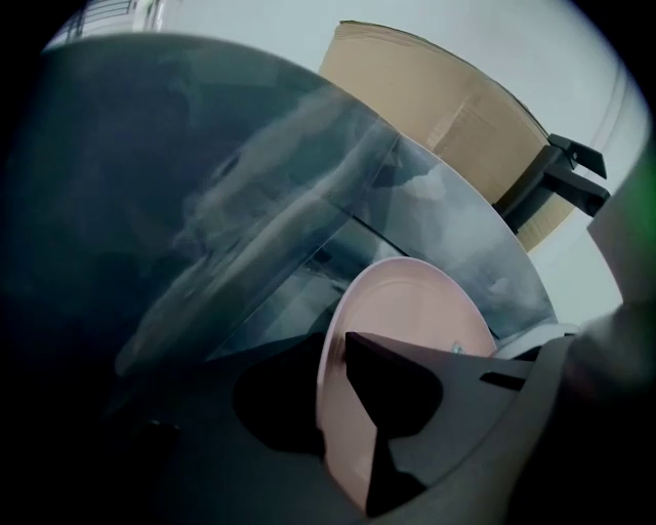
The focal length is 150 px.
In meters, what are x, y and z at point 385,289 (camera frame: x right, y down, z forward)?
(0.054, 0.029, 0.144)

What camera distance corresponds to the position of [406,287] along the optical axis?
155mm

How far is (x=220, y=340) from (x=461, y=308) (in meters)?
0.254

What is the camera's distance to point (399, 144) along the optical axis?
14.1 centimetres

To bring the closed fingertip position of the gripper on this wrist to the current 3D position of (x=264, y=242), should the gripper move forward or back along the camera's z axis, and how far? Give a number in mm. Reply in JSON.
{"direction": "back", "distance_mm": 51}

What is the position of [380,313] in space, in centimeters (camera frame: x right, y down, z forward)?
(4.7, 4.9, 13.6)

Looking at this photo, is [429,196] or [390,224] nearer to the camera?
[429,196]

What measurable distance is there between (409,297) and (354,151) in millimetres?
147

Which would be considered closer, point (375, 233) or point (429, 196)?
point (429, 196)

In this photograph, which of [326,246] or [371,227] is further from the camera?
[371,227]

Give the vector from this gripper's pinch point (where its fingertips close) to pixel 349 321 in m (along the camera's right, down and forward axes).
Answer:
(0.007, -0.005, 0.008)

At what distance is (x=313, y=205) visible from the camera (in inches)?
3.10

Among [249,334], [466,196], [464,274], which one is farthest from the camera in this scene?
[464,274]

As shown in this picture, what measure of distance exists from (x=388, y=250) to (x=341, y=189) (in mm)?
141

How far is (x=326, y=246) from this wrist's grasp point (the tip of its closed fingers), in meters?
0.091

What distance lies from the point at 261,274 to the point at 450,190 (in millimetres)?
204

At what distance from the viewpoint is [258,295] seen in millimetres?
89

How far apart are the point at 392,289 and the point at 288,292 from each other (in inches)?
3.89

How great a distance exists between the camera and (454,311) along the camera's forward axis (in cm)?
16.4

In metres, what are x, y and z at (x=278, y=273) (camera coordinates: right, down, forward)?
(-0.034, 0.008, 0.098)

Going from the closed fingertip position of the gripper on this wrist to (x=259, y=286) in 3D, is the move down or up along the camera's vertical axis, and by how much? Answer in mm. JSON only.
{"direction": "up", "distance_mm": 38}

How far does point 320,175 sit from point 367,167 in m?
0.084

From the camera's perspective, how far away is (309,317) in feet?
0.381

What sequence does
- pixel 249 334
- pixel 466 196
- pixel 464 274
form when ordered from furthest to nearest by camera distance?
pixel 464 274 → pixel 466 196 → pixel 249 334

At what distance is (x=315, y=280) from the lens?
5.43 inches

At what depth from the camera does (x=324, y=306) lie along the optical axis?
12.7cm

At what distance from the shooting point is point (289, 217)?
6.5cm
